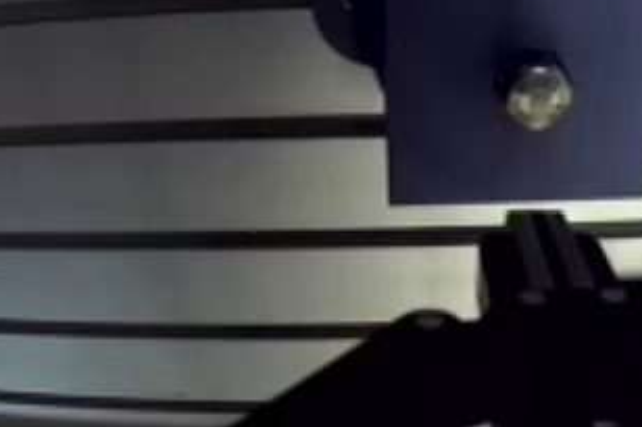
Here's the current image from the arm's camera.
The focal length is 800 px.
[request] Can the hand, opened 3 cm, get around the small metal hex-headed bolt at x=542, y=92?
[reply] yes
